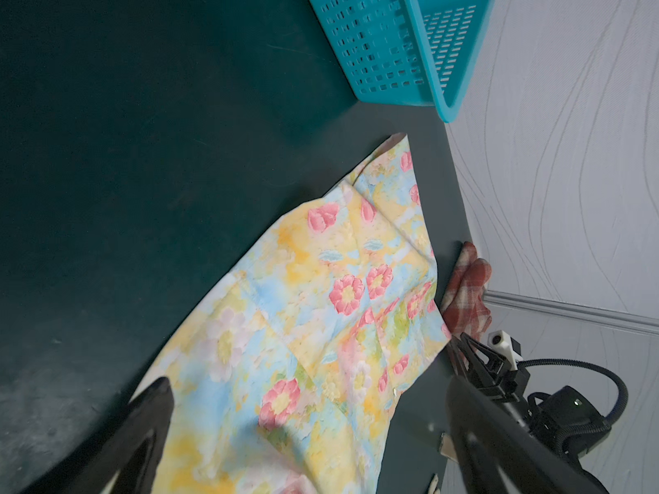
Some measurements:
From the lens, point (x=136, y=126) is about 16 centimeters away.
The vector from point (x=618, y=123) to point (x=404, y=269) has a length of 42 centimeters.
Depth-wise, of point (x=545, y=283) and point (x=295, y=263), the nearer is point (x=295, y=263).
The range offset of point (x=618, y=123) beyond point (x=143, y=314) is 29 centimeters.
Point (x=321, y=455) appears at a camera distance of 31 centimeters.
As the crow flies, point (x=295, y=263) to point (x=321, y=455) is 20 centimeters.
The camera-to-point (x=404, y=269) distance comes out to 36 centimeters.
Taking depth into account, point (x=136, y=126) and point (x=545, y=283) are 96 centimeters apart.
